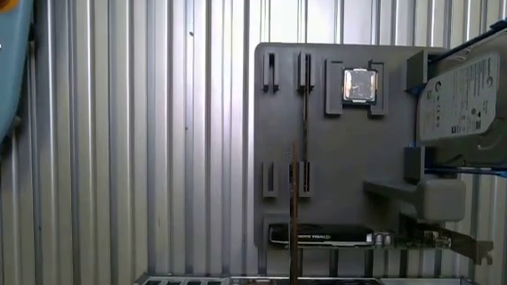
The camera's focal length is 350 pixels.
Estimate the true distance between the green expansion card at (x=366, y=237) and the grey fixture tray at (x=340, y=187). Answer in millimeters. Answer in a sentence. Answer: A string stretched from the green expansion card at (x=366, y=237) to the grey fixture tray at (x=340, y=187) would measure 77 millimeters.
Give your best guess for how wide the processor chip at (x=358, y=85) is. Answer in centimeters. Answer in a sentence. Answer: To fit around the processor chip at (x=358, y=85), the fingers should spread 3.3 centimeters.
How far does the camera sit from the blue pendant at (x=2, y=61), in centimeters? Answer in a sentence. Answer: Looking through the camera, the blue pendant at (x=2, y=61) is about 31.9 centimeters away.
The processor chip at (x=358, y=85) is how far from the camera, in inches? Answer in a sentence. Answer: The z-distance from the camera to the processor chip at (x=358, y=85) is 13.9 inches.
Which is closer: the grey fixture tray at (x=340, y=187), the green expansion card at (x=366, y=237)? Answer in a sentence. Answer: Of the two, the grey fixture tray at (x=340, y=187) and the green expansion card at (x=366, y=237), the one nearest the camera is the green expansion card.
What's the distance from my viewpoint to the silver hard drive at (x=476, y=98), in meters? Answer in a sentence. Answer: The silver hard drive at (x=476, y=98) appears at a camera distance of 0.272 meters.
